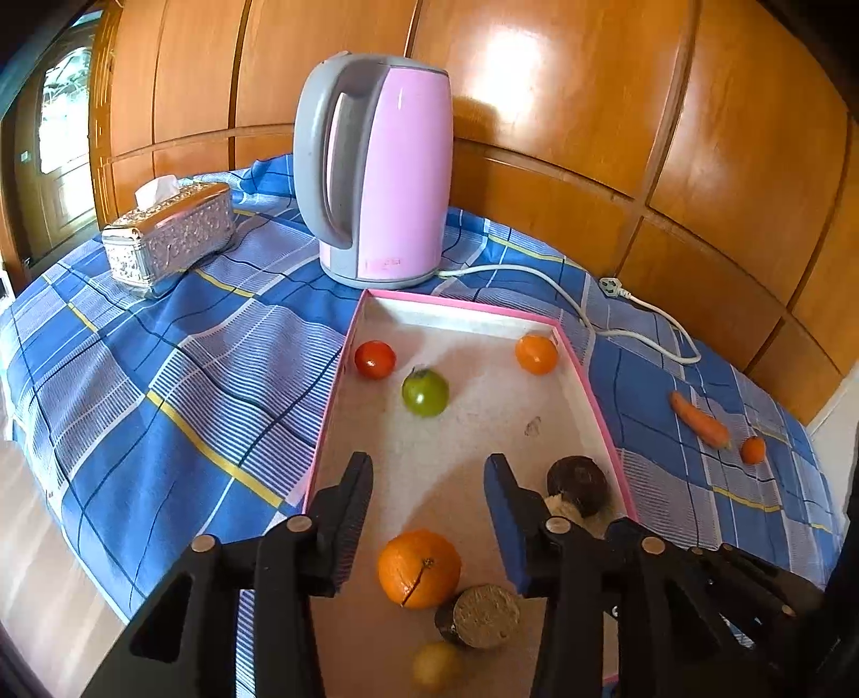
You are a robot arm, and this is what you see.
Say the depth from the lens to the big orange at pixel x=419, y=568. roughly 12.8 cm
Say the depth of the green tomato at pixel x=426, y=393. roughly 21.1 cm
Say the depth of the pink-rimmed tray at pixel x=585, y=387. roughly 24.5 cm
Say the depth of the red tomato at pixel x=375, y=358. roughly 23.7 cm
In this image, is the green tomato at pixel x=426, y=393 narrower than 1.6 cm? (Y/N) N
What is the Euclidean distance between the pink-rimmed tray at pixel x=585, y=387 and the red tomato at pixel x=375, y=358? roughly 16.7 cm
